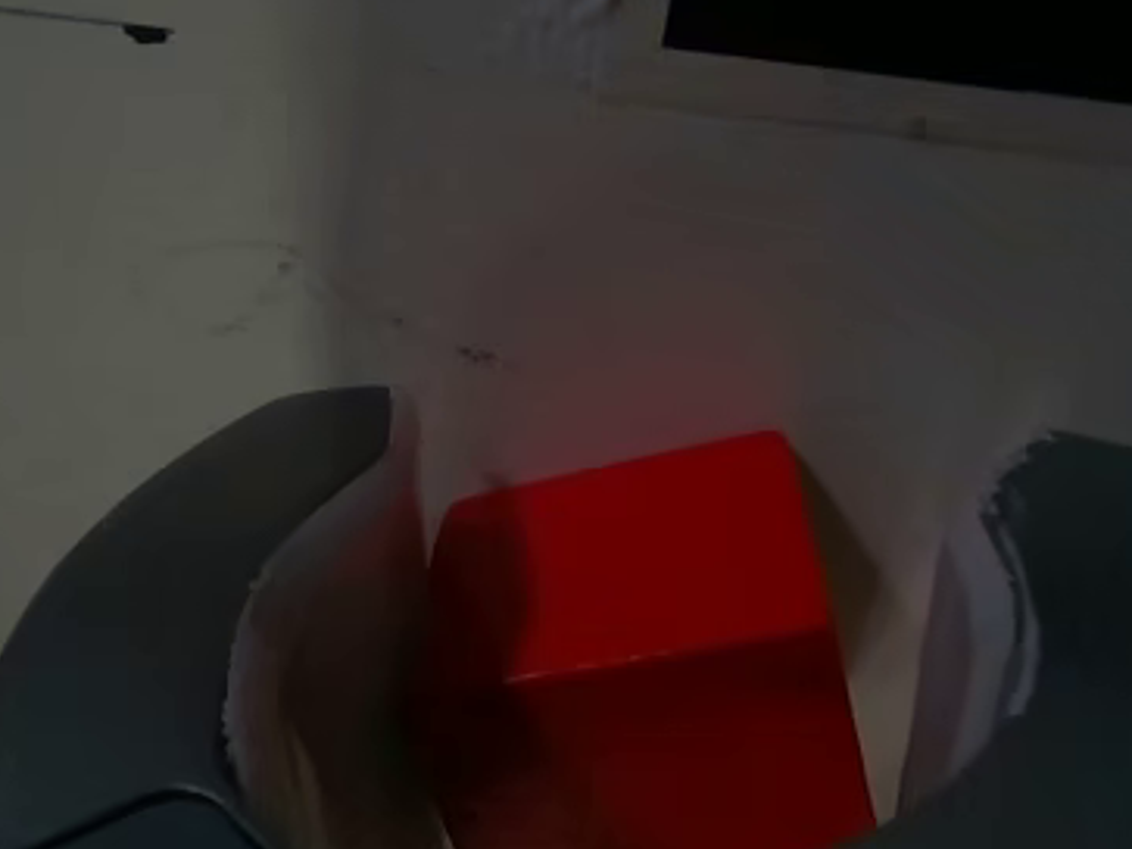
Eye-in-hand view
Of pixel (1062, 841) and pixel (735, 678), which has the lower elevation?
pixel (735, 678)

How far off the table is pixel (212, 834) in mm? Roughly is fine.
77 mm

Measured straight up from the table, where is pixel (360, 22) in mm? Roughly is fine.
0 mm

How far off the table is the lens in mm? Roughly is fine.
128 mm

